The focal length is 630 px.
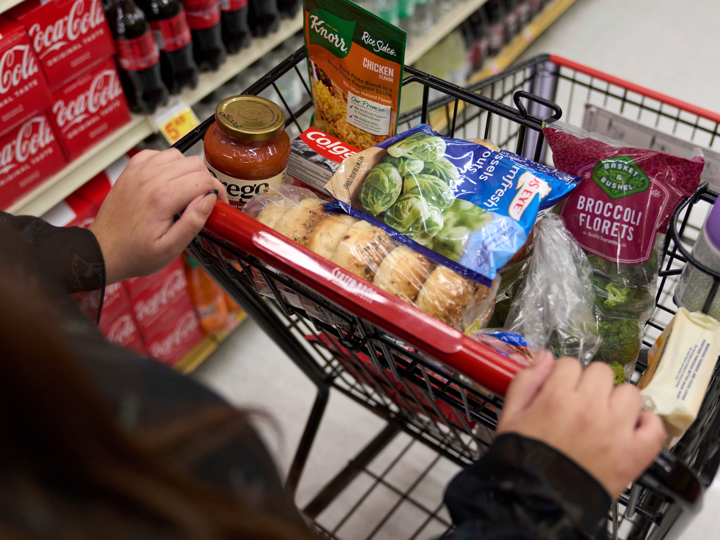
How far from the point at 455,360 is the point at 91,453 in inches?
13.8

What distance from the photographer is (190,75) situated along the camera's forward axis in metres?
1.57

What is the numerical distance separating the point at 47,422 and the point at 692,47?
3.04m

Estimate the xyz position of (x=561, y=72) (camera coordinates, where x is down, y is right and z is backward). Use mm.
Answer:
(-776, 793, -2465)

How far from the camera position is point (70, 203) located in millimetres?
1442

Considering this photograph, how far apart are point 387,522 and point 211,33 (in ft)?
4.22

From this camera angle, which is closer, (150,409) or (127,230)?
(150,409)

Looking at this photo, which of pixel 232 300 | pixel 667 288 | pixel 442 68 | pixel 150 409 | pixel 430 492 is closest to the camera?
pixel 150 409

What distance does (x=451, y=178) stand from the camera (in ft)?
2.71

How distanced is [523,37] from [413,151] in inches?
84.6

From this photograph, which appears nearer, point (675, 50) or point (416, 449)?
point (416, 449)

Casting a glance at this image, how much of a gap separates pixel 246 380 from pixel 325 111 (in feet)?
3.76

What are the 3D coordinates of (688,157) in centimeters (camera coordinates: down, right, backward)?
(-19, 54, -103)

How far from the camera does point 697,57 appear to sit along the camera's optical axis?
269cm

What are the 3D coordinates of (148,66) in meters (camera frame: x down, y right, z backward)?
(-0.45, -0.47, -1.42)

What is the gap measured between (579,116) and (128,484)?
231 centimetres

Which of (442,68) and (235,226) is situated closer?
(235,226)

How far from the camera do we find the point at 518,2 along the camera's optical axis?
261 cm

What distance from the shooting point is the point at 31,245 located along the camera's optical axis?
2.30ft

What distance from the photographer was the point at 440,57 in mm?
2388

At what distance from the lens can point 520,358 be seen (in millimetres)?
730

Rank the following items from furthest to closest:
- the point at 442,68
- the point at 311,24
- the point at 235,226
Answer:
the point at 442,68 > the point at 311,24 > the point at 235,226

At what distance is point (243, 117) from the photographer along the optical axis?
86 centimetres
